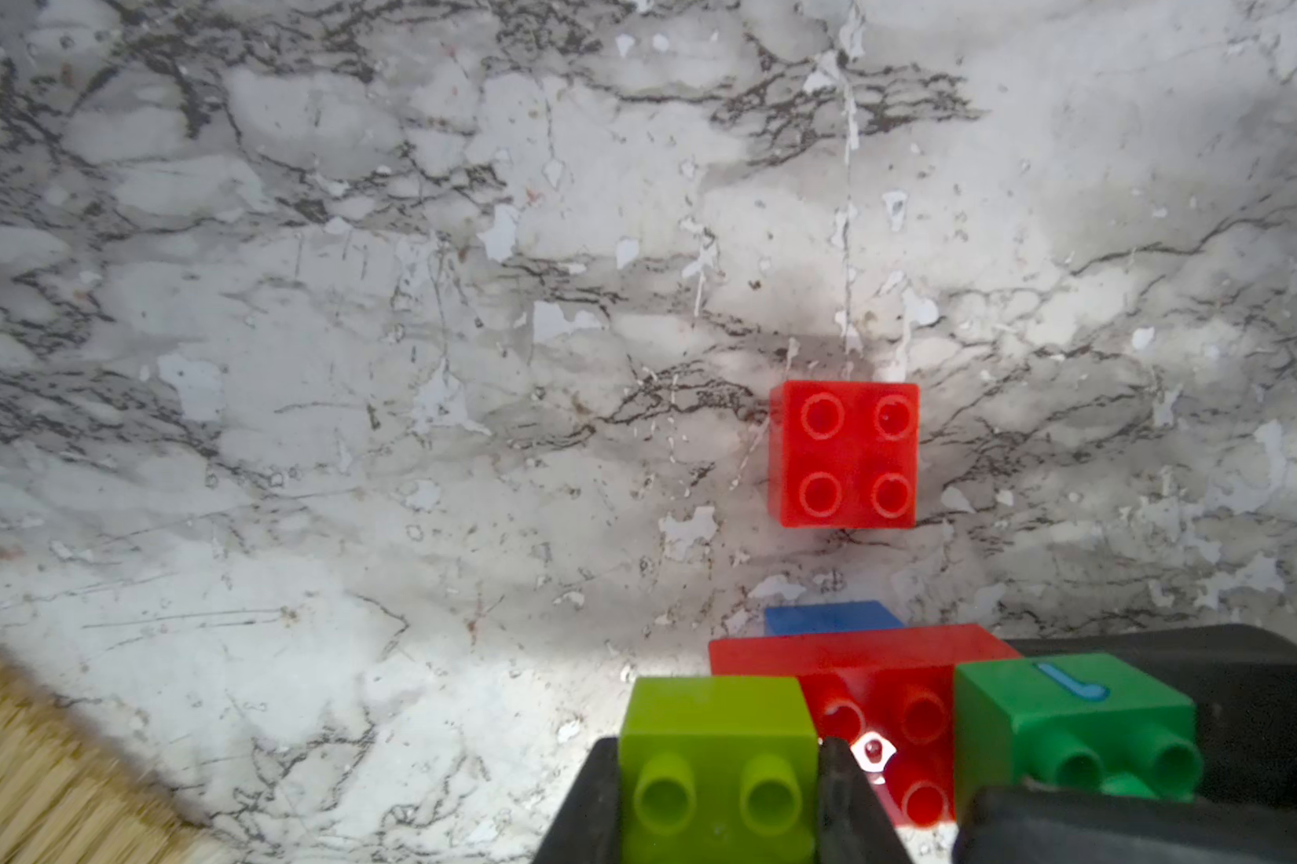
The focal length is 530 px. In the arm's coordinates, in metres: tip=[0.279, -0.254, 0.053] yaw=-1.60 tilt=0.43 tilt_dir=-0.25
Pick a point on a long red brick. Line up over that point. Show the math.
Long red brick: at (861, 661)
Spot straight below the gripper: (709, 760)
Gap right in the picture ≈ 0.031 m
Gap up in the picture ≈ 0.013 m
Picture right, in the arm's axes = (cos(yaw), sin(yaw)) = (cos(-1.60), sin(-1.60)) = (-0.029, -1.000)
Picture up, in the arm's axes = (-sin(yaw), cos(yaw)) = (1.000, -0.029)
Move = gap right × picture right + gap up × picture up = 0.031 × (-0.029, -1.000) + 0.013 × (1.000, -0.029) = (0.012, -0.031) m
New position = tip + move = (0.279, -0.254) + (0.012, -0.031) = (0.291, -0.285) m
Length of the move = √(0.012² + (-0.031)²) = 0.033 m
Lined up to begin with (within 0.02 m)? 0.033 ≥ 0.02, so no
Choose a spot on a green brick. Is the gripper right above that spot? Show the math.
Green brick: at (1073, 732)
Spot straight below the gripper: (709, 760)
Gap right in the picture ≈ 0.054 m
Gap up in the picture ≈ 0.012 m
Picture right, in the arm's axes = (cos(yaw), sin(yaw)) = (cos(-1.60), sin(-1.60)) = (-0.029, -1.000)
Picture up, in the arm's axes = (-sin(yaw), cos(yaw)) = (1.000, -0.029)
Move = gap right × picture right + gap up × picture up = 0.054 × (-0.029, -1.000) + 0.012 × (1.000, -0.029) = (0.010, -0.054) m
New position = tip + move = (0.279, -0.254) + (0.010, -0.054) = (0.289, -0.308) m
Length of the move = √(0.010² + (-0.054)²) = 0.055 m
Lined up (within 0.02 m)? 0.055 ≥ 0.02, so no
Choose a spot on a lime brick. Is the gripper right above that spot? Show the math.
Lime brick: at (716, 795)
Spot straight below the gripper: (709, 760)
Gap right in the picture ≈ -0.001 m
Gap up in the picture ≈ 0.005 m (as if seen from straight overhead; perspective puts the point's pixel below the landing spot)
Picture right, in the arm's axes = (cos(yaw), sin(yaw)) = (cos(-1.60), sin(-1.60)) = (-0.029, -1.000)
Picture up, in the arm's axes = (-sin(yaw), cos(yaw)) = (1.000, -0.029)
Move = gap right × picture right + gap up × picture up = -0.001 × (-0.029, -1.000) + 0.005 × (1.000, -0.029) = (0.005, 0.001) m
New position = tip + move = (0.279, -0.254) + (0.005, 0.001) = (0.284, -0.253) m
Length of the move = √(0.005² + 0.001²) = 0.005 m
Lined up (within 0.02 m)? 0.005 < 0.02, so yes
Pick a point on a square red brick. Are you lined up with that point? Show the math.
Square red brick: at (845, 453)
Spot straight below the gripper: (709, 760)
Gap right in the picture ≈ 0.032 m
Gap up in the picture ≈ 0.051 m
Picture right, in the arm's axes = (cos(yaw), sin(yaw)) = (cos(-1.60), sin(-1.60)) = (-0.029, -1.000)
Picture up, in the arm's axes = (-sin(yaw), cos(yaw)) = (1.000, -0.029)
Move = gap right × picture right + gap up × picture up = 0.032 × (-0.029, -1.000) + 0.051 × (1.000, -0.029) = (0.050, -0.033) m
New position = tip + move = (0.279, -0.254) + (0.050, -0.033) = (0.329, -0.287) m
Length of the move = √(0.050² + (-0.033)²) = 0.060 m
Lined up (within 0.02 m)? 0.060 ≥ 0.02, so no
